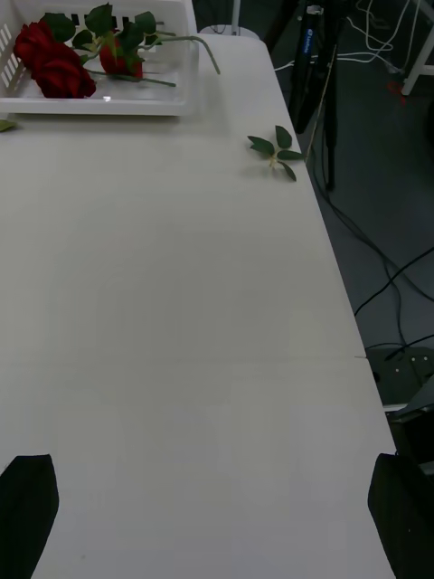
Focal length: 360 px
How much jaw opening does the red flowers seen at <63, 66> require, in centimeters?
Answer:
8.7 cm.
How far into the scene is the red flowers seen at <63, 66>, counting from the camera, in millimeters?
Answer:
592 mm.
